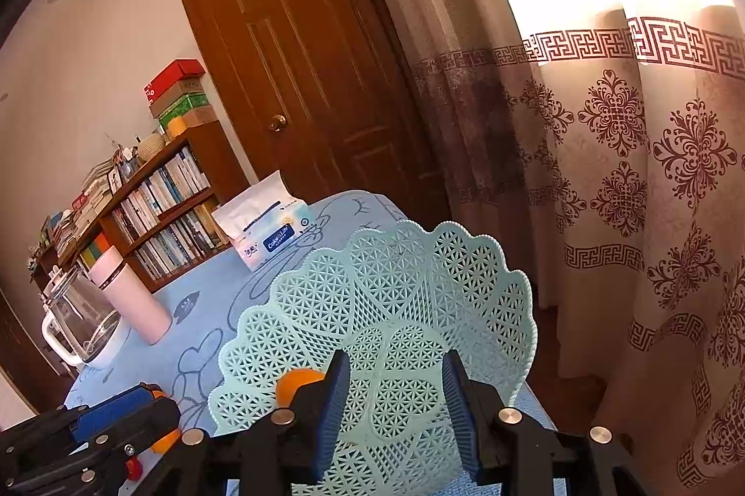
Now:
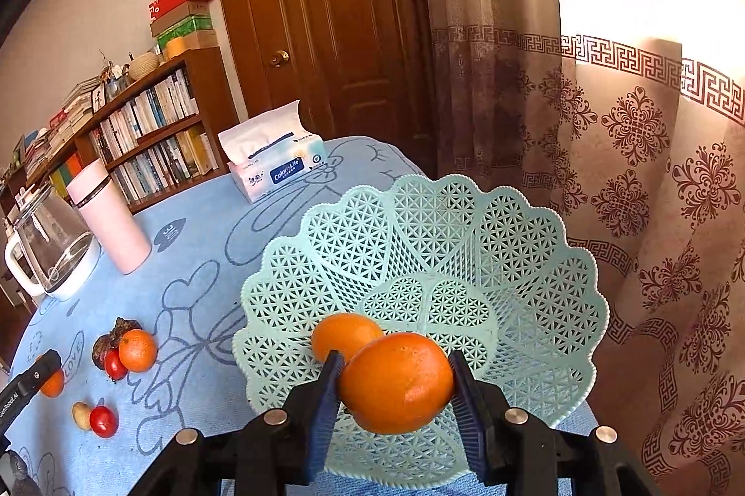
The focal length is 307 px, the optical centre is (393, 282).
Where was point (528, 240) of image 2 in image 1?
[475, 272]
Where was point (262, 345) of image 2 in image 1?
[236, 399]
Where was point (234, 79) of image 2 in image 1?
[240, 149]
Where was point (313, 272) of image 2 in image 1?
[285, 333]
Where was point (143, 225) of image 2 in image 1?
[164, 299]
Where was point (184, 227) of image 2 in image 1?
[198, 299]
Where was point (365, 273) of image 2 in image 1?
[333, 329]
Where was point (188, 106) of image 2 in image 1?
[200, 181]
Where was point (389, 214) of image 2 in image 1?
[349, 270]
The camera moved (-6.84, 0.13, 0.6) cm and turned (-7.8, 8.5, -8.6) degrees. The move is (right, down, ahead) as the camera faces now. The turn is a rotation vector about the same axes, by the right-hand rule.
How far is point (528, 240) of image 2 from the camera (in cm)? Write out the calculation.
In image 1: (475, 272)
Lens distortion: too large to triangulate
Depth by eye: about 20.3 cm
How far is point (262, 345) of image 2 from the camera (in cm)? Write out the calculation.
In image 1: (236, 399)
Lens distortion: too large to triangulate
Depth by eye: about 16.2 cm
